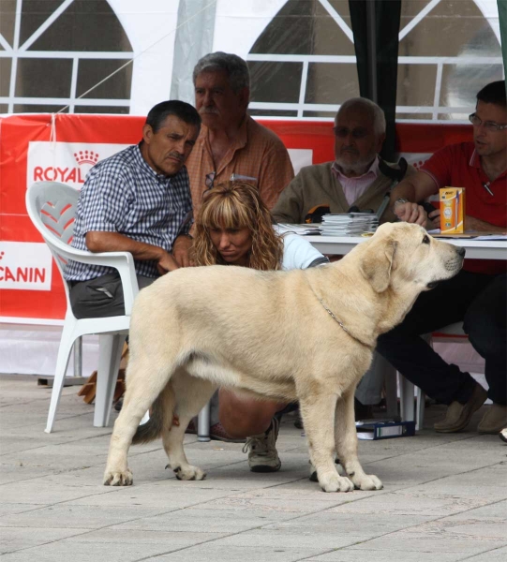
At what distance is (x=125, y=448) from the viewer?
9.46 m

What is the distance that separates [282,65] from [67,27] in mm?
1884

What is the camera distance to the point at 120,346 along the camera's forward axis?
13070 mm

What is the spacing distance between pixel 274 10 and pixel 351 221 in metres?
5.43

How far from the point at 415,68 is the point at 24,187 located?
318 cm

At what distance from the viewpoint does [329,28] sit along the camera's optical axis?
57.4ft

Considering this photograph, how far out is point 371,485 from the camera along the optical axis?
935 cm

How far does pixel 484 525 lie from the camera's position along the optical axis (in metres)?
8.01

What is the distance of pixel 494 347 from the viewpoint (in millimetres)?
12109

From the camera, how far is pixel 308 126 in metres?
16.7

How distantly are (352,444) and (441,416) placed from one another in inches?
190

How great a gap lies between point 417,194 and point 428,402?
1883 millimetres

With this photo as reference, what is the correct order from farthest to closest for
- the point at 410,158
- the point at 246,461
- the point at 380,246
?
the point at 410,158, the point at 246,461, the point at 380,246

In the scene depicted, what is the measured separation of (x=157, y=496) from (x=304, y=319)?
98 centimetres

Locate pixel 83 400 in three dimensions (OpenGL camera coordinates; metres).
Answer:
(-1.15, -0.81, -14.96)

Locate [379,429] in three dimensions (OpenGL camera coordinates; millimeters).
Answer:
(698, -825, -12227)

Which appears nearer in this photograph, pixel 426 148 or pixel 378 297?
pixel 378 297

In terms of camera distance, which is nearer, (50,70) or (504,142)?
(504,142)

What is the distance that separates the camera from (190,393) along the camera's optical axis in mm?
9953

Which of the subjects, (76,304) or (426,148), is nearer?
(76,304)

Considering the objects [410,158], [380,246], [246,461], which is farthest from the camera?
[410,158]

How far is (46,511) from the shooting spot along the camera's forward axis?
8.55 metres

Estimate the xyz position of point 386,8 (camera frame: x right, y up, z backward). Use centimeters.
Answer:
(100, 205, -1659)
